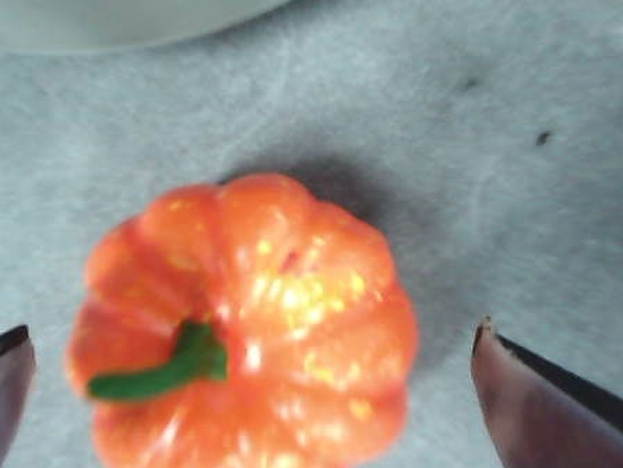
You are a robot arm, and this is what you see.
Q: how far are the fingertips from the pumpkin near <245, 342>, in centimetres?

~0.4 centimetres

